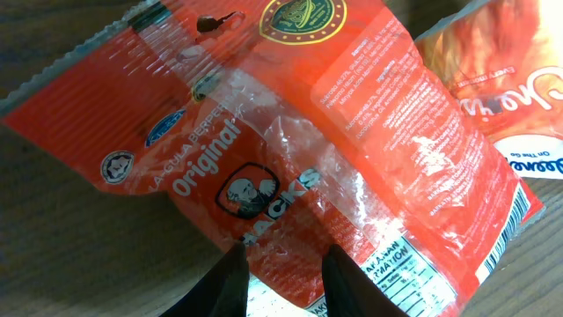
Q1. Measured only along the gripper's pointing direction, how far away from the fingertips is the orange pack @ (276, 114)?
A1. approx. 8mm

